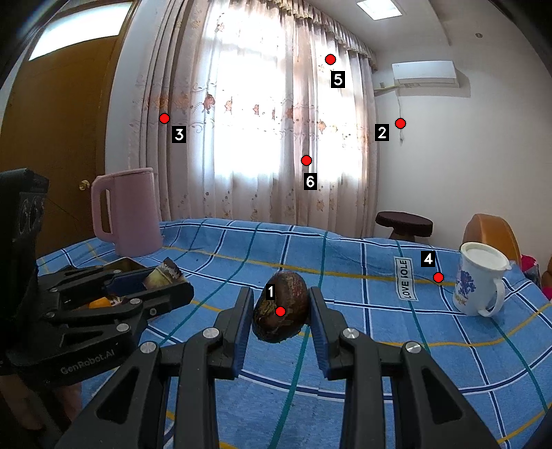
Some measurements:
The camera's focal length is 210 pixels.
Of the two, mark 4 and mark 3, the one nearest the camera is mark 4.
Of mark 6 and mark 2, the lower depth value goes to mark 6.
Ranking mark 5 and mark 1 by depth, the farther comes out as mark 5.
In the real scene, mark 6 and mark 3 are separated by one hundred five centimetres, point to point.
